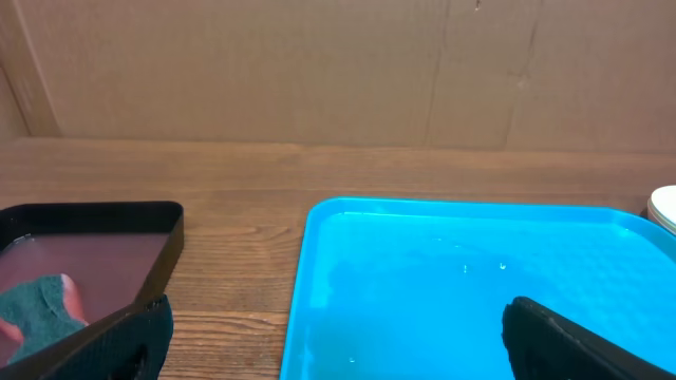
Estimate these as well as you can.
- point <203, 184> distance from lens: 48.0 centimeters.
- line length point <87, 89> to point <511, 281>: 68.8 centimeters.
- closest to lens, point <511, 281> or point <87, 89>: Point <511, 281>.
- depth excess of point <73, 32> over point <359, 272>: 19.1 centimeters.
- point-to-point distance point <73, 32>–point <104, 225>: 36.3 centimeters.
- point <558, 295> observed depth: 31.9 centimeters.
